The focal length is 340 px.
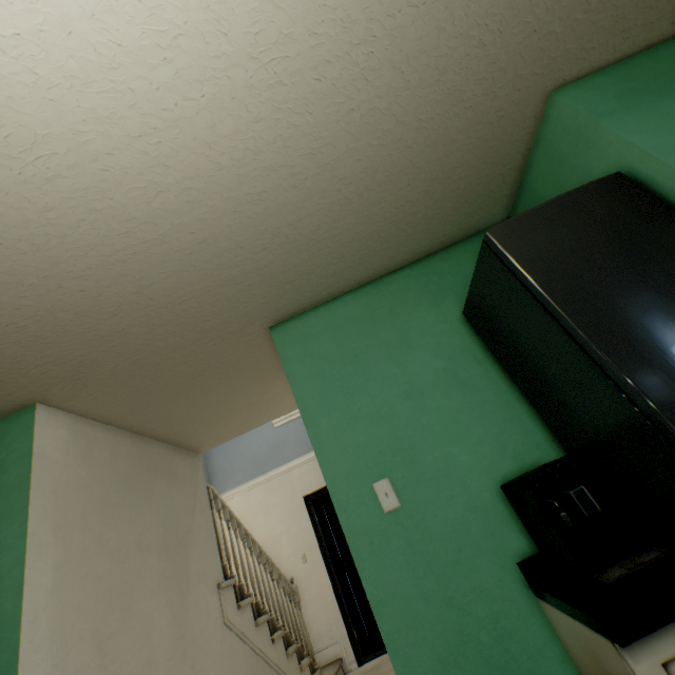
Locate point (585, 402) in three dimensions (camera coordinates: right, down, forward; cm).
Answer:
(87, 23, 118)

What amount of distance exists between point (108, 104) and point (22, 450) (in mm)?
1700

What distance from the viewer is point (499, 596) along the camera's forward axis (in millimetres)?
1305

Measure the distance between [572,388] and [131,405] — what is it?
2.39 m

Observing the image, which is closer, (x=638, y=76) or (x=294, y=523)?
(x=638, y=76)

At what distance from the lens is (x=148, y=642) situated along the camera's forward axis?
1.82 metres

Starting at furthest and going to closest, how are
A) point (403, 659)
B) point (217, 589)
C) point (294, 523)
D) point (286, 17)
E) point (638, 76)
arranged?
point (294, 523)
point (217, 589)
point (638, 76)
point (403, 659)
point (286, 17)

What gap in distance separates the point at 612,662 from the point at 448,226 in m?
1.85

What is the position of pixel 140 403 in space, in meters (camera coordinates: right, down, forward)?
(-1.28, 0.43, 2.20)

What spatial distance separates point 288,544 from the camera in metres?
5.14

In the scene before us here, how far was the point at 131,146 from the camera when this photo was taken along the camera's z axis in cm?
106

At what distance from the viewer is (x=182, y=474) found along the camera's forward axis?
2.83 meters

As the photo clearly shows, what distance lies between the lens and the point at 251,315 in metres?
1.93

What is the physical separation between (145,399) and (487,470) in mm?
2036

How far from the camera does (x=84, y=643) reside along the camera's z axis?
1.51 meters

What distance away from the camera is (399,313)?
1.97 metres

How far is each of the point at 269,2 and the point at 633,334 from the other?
1.41 m

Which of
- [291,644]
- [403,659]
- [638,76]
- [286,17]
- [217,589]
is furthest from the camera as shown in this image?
[291,644]

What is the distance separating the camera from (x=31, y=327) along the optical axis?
1434 millimetres

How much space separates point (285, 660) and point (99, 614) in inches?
89.3

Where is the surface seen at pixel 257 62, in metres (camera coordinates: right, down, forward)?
(-0.24, -0.83, 1.01)

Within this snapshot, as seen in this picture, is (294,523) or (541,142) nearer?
(541,142)

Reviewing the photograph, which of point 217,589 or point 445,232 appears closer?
point 445,232
